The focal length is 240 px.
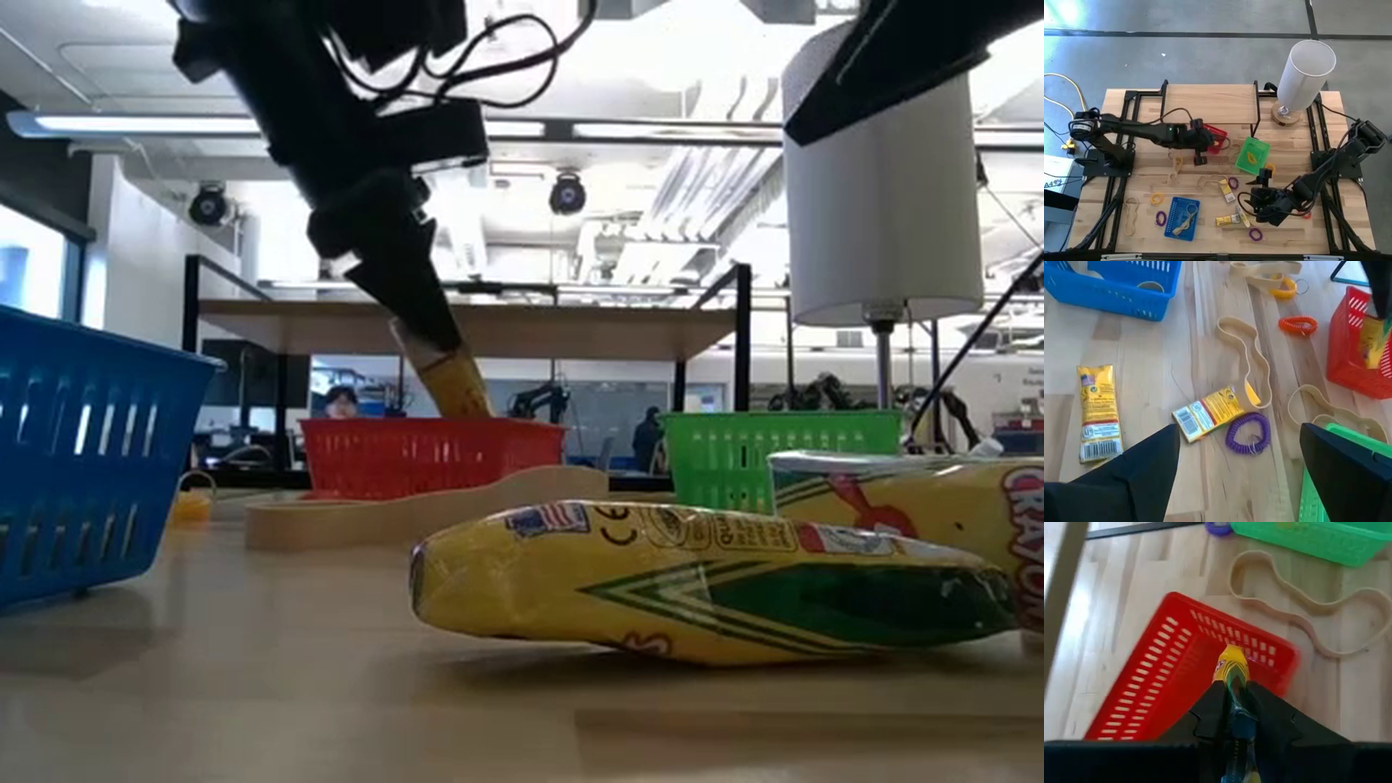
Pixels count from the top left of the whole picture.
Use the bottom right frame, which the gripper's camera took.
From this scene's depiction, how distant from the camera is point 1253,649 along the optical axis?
18.7 cm

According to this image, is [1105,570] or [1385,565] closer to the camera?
[1385,565]

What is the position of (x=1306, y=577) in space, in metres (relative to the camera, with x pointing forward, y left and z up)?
(0.216, -0.081, 0.069)

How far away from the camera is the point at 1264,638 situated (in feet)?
0.529

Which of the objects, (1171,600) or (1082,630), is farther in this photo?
(1082,630)

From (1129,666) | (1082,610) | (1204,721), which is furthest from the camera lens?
(1082,610)

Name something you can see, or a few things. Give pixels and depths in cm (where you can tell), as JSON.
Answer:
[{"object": "red basket", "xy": [1167, 673], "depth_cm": 21.9}, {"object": "yellow crayon pack", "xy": [1231, 667]}]

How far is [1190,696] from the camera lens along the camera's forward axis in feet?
0.717

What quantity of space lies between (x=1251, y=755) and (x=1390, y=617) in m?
0.171

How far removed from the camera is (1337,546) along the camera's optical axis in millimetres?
188

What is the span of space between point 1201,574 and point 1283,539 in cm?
8.7

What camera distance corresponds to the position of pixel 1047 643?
291mm

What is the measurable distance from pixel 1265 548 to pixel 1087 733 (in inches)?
9.03

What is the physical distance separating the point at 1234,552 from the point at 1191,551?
50mm

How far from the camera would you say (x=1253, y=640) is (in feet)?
0.572

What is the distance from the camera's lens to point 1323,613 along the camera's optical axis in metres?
0.205

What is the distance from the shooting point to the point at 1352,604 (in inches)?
7.87

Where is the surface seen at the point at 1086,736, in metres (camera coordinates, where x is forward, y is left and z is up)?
(0.176, 0.101, -0.064)
